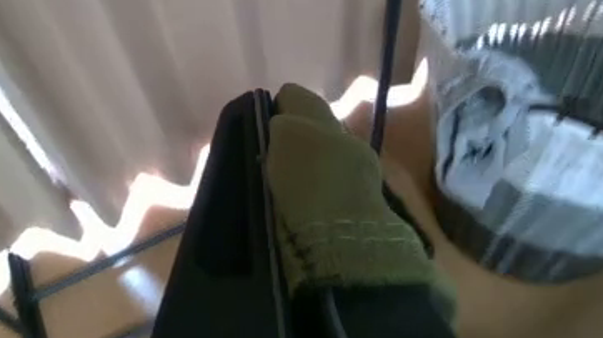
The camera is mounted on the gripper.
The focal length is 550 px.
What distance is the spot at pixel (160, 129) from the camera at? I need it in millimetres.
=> ~999 millimetres
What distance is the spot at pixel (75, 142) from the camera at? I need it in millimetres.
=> ~934 millimetres
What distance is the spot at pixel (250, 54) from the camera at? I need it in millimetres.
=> ~974 millimetres
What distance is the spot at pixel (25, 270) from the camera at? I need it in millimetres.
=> ~1111 millimetres
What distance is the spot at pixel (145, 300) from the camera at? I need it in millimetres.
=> ~1086 millimetres
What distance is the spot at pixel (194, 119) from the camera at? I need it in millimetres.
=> ~1067 millimetres
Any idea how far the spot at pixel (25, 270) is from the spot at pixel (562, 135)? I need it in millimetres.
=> ~1016 millimetres
